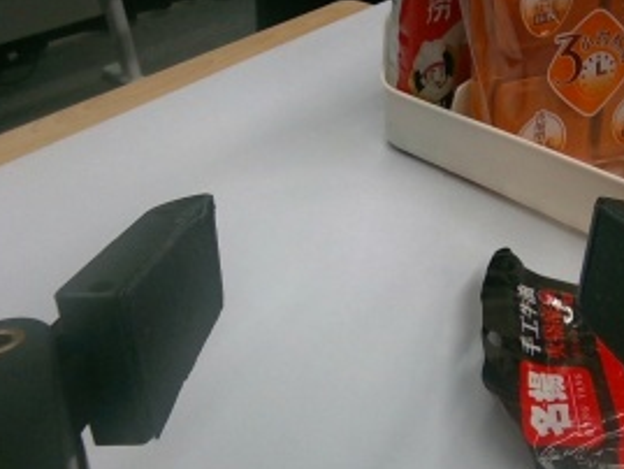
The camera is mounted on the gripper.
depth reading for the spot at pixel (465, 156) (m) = 0.323
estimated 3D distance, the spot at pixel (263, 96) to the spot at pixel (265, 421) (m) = 0.299
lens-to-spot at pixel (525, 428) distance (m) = 0.197
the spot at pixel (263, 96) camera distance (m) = 0.441
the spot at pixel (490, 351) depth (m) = 0.217
